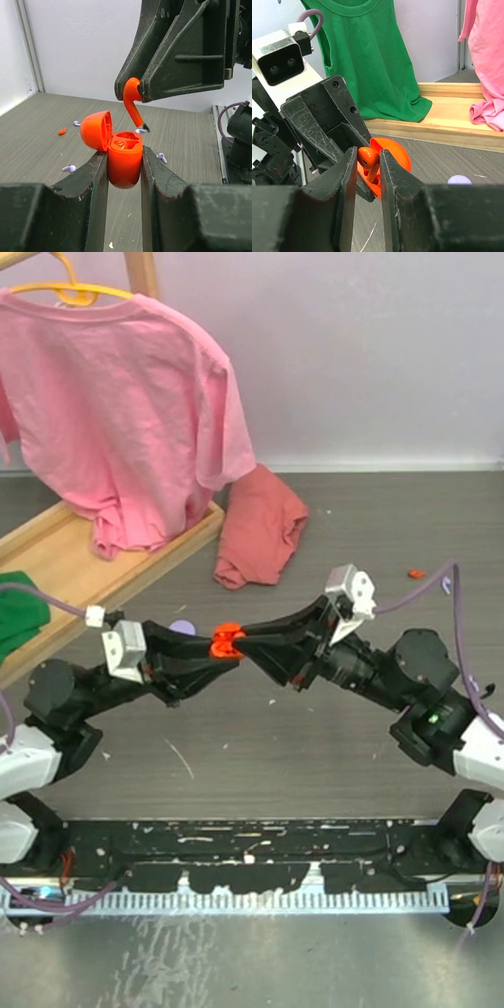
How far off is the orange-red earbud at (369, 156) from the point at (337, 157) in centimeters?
5.5
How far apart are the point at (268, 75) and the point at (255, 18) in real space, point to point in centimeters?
47.1
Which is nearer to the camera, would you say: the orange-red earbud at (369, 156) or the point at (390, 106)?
orange-red earbud at (369, 156)
